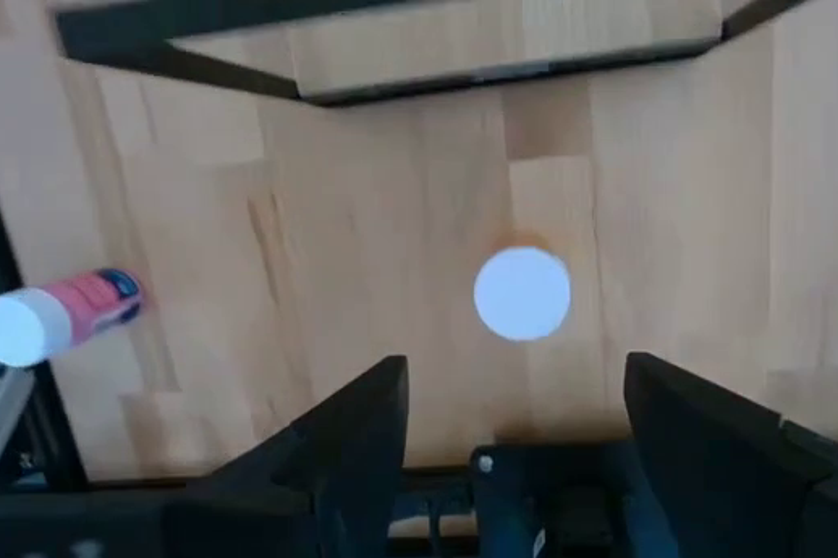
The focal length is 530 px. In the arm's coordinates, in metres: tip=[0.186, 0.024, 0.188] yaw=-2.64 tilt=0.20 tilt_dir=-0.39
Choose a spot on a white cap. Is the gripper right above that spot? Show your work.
White cap: at (23, 322)
Where the gripper would land: (532, 268)
Gap right in the image: about -0.257 m
Gap up in the image: about -0.029 m
Image right, in the arm's axes = (cos(yaw), sin(yaw)) = (cos(-2.64), sin(-2.64)) = (-0.877, -0.481)
Image up, in the arm's axes = (-sin(yaw), cos(yaw)) = (0.481, -0.877)
Move = gap right * image right + gap up * image up = -0.257 * (-0.877, -0.481) + (-0.029) * (0.481, -0.877) = (0.211, 0.149) m
New position = tip + move = (0.186, 0.024) + (0.211, 0.149) = (0.397, 0.173) m
Distance to move = sqrt(0.211^2 + 0.149^2) = 0.258 m
Lined up (within 0.02 m)? 0.258 >= 0.02, so no
